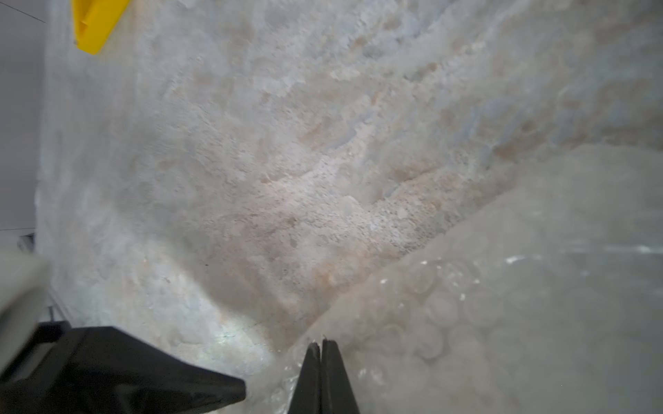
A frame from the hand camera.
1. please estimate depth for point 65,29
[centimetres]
30 cm
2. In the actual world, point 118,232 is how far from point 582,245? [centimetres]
38 cm
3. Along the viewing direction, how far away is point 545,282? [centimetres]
10 cm
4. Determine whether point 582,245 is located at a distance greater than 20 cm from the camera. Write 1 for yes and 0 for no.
0
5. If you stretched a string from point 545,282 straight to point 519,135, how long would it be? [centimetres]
6 cm
